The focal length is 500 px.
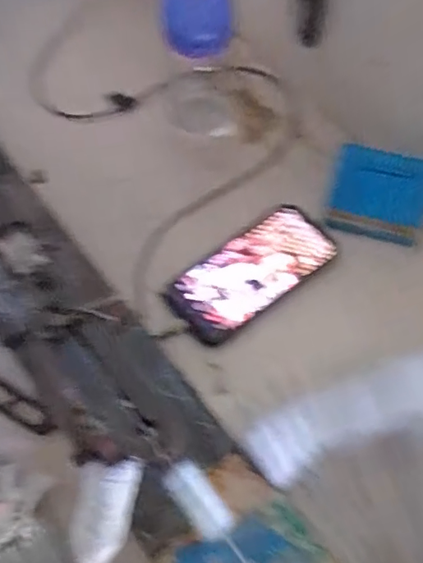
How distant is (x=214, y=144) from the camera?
57.5 centimetres

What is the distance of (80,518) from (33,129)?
446mm

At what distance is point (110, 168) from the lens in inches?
22.51

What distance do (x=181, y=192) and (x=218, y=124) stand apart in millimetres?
89

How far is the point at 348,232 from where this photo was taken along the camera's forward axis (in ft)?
1.71

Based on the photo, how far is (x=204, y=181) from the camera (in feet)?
1.84

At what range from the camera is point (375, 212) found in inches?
20.38

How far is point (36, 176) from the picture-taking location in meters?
0.57

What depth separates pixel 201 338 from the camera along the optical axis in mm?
464

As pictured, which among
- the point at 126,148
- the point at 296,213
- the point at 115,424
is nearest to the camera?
the point at 115,424

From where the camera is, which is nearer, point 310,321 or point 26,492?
point 26,492

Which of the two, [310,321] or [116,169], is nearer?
[310,321]

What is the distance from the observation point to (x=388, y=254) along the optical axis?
20.00 inches

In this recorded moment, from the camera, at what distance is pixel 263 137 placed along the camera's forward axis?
1.948 feet

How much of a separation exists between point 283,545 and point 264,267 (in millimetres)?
257

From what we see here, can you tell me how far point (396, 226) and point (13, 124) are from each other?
431 mm

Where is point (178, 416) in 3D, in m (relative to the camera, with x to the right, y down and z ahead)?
(-0.026, 0.105, 0.376)

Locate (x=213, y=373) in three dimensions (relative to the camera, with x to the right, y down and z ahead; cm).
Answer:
(0.1, 8.5, 44.9)

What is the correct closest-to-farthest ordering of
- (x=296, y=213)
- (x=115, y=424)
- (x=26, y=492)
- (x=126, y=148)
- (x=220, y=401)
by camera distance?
(x=115, y=424), (x=26, y=492), (x=220, y=401), (x=296, y=213), (x=126, y=148)

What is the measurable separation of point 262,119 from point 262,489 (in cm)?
41.5

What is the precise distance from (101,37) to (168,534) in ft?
1.90

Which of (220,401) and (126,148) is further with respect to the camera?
(126,148)

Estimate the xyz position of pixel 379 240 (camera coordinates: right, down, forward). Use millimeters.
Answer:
(172, -39, 519)
